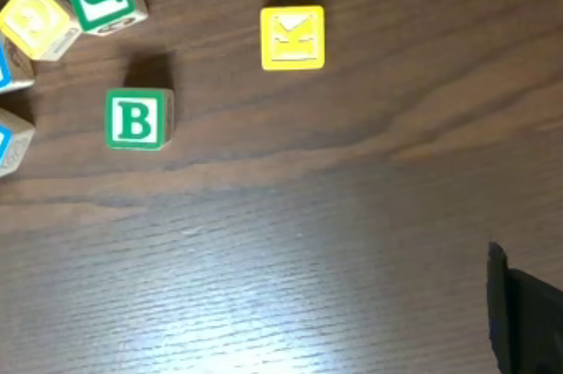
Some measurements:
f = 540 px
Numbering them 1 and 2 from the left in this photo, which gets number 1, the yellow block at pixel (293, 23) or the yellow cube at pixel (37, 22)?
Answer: The yellow cube
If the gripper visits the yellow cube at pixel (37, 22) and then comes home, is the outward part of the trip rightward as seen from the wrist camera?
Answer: No
